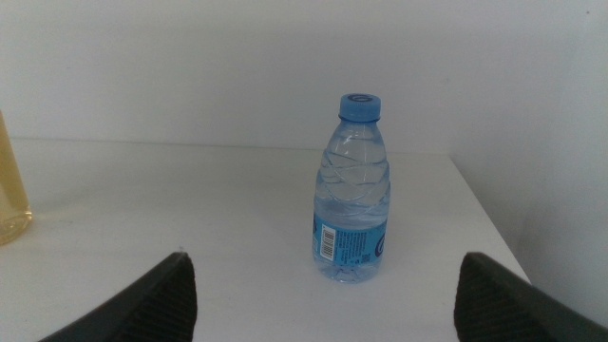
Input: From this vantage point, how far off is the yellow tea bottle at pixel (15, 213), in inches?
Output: About 16.9 inches.
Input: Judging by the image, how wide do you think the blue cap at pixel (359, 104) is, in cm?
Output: It measures about 3.1 centimetres.
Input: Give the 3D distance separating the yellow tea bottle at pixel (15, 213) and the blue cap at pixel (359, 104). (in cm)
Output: Roughly 35.7 centimetres in a straight line.
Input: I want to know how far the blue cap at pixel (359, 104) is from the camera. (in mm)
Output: It's roughly 326 millimetres from the lens.
